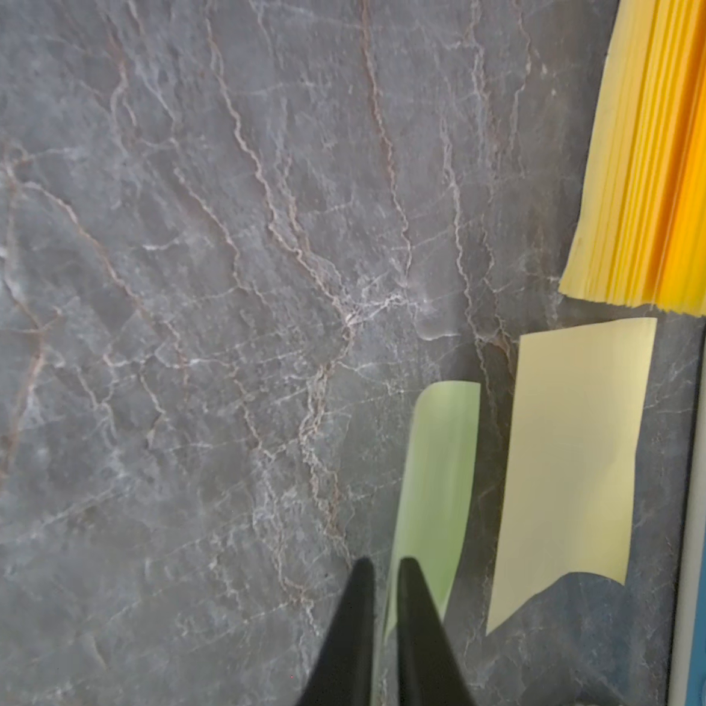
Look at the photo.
**Question:** Dragging a cursor across the photo from the left edge to the right edge, which would it pass first, the yellow page near (574, 451) or the green page near (438, 474)?
**Answer:** the green page

**Question:** Which side of the yellow page near (574, 451) is the midpoint between the green page near (438, 474) and the yellow page near (574, 451), right or left?
**Answer:** left

